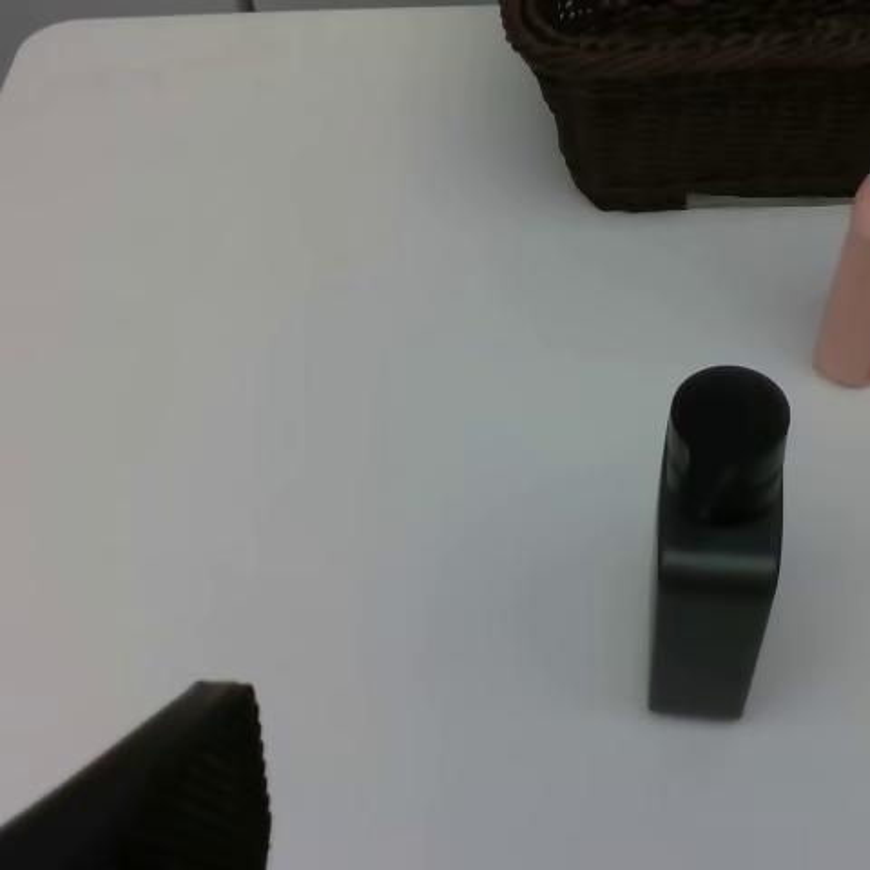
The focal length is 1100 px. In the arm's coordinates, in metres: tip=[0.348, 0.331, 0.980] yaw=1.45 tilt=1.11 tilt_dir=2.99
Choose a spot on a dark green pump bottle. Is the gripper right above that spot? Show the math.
Dark green pump bottle: at (724, 564)
Where the gripper would land: below the image
Offset right in the image ≈ 0.043 m
Offset up in the image ≈ 0.106 m
Image right, in the arm's axes = (cos(yaw), sin(yaw)) = (cos(1.45), sin(1.45)) = (0.121, 0.993)
Image up, in the arm's axes = (-sin(yaw), cos(yaw)) = (-0.993, 0.121)
Move = offset right × image right + offset up × image up = 0.043 × (0.121, 0.993) + 0.106 × (-0.993, 0.121) = (-0.100, 0.056) m
Goal = tip + move = (0.348, 0.331) + (-0.100, 0.056) = (0.248, 0.387) m
Length of the move = √((-0.100)² + 0.056²) = 0.115 m
Lined up (within 0.02 m)? 0.115 ≥ 0.02, so no
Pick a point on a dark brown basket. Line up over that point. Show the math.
Dark brown basket: at (816, 127)
Where the gripper would land: below the image
Offset right in the image ≈ 0.111 m
Offset up in the image ≈ 0.364 m
Image right, in the arm's axes = (cos(yaw), sin(yaw)) = (cos(1.45), sin(1.45)) = (0.121, 0.993)
Image up, in the arm's axes = (-sin(yaw), cos(yaw)) = (-0.993, 0.121)
Move = offset right × image right + offset up × image up = 0.111 × (0.121, 0.993) + 0.364 × (-0.993, 0.121) = (-0.348, 0.154) m
Goal = tip + move = (0.348, 0.331) + (-0.348, 0.154) = (0.000, 0.485) m
Length of the move = √((-0.348)² + 0.154²) = 0.381 m
Lined up before the move (within 0.02 m)? 0.381 ≥ 0.02, so no
